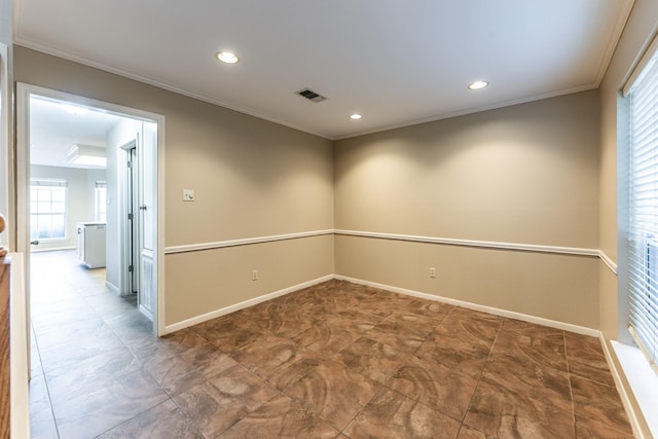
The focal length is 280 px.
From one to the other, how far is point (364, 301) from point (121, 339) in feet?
8.49

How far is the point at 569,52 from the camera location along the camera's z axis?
2.12 metres

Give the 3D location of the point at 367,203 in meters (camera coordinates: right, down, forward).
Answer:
(0.58, -0.25, 4.27)

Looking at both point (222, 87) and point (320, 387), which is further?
point (222, 87)

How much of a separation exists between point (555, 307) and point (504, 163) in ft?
5.15

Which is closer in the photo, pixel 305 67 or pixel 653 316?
pixel 653 316

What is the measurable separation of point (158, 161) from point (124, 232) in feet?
6.15

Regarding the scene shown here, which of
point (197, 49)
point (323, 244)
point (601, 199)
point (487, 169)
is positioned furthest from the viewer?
point (323, 244)

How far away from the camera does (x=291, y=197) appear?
4.02 m

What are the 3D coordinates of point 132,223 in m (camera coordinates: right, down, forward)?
(-2.71, 0.06, 3.90)

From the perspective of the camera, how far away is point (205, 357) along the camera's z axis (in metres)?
2.33

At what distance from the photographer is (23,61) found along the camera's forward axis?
197cm

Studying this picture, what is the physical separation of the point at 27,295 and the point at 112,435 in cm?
123

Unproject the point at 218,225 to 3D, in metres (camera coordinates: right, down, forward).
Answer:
(-1.23, 0.07, 3.14)

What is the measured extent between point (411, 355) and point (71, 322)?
3494 mm

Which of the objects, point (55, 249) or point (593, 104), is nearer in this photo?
point (593, 104)

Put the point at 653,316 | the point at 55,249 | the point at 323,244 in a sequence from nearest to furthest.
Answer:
the point at 653,316, the point at 323,244, the point at 55,249

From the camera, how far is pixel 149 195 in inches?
118

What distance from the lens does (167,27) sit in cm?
185

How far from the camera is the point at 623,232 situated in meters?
1.96

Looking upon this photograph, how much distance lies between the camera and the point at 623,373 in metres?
1.76

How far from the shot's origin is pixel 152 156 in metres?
2.84

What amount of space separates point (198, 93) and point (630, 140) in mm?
3588
